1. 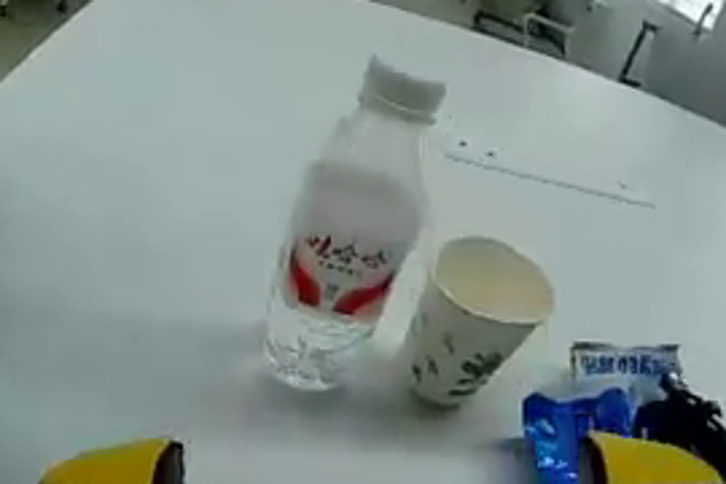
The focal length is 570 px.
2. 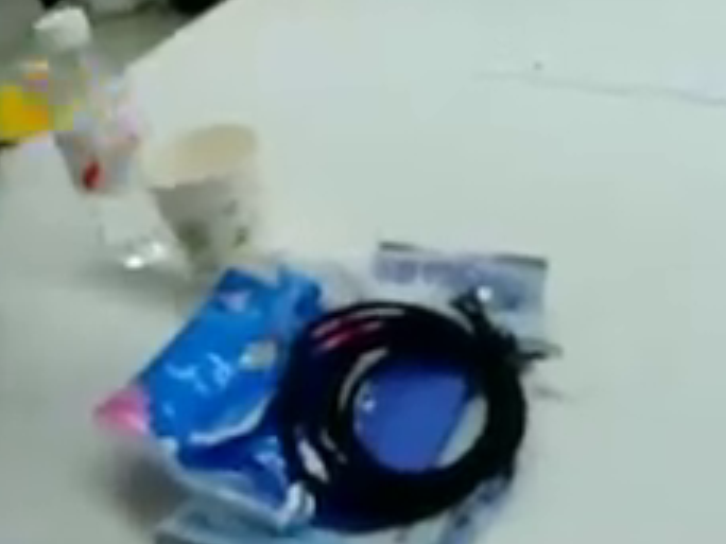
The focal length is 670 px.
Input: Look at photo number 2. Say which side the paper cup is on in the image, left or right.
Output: left
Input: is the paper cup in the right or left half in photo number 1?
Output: right
